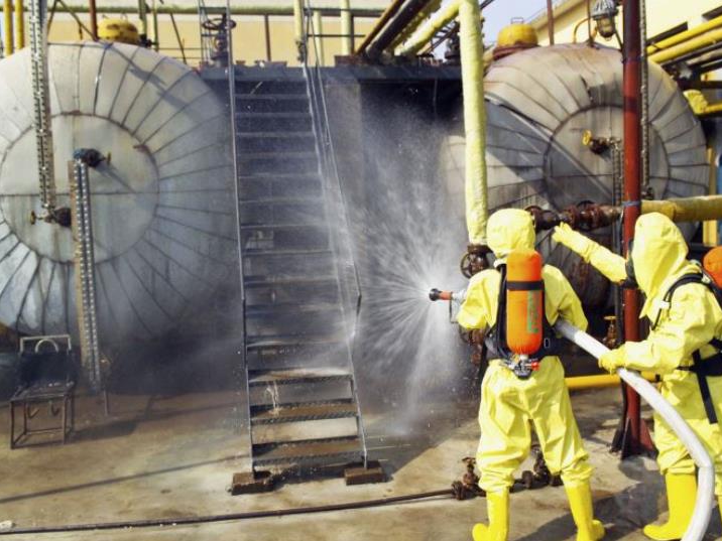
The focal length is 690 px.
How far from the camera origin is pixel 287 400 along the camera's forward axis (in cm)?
730

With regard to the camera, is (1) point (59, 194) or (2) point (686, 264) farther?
(1) point (59, 194)

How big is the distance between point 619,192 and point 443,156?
2127 millimetres

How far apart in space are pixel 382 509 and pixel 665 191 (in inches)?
230

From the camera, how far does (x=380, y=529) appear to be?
4.75m

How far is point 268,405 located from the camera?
19.5 feet

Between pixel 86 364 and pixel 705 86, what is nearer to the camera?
pixel 86 364

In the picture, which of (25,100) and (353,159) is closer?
(25,100)

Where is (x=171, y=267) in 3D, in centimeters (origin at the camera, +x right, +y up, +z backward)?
(-215, 3, -788)

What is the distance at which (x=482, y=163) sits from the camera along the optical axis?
20.6 feet

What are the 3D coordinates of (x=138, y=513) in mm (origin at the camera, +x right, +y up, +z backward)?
(-1648, -1801, -5150)

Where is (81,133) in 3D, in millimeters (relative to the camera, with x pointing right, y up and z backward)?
(-3060, 1500, -7604)

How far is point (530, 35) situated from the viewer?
10.3 m

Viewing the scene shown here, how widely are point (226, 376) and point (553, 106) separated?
5236mm

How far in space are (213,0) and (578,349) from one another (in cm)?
1060

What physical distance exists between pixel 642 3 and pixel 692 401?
3339mm

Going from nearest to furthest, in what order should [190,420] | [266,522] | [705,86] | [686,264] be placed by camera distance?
[686,264], [266,522], [190,420], [705,86]

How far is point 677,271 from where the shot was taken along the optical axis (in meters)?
4.13

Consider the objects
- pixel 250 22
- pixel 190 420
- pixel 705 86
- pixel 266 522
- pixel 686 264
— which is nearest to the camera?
pixel 686 264

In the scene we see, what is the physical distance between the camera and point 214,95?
8.17 metres

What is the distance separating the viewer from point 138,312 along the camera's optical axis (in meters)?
7.94

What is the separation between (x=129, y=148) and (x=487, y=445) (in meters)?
5.27

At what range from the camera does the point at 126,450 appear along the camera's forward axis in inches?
257
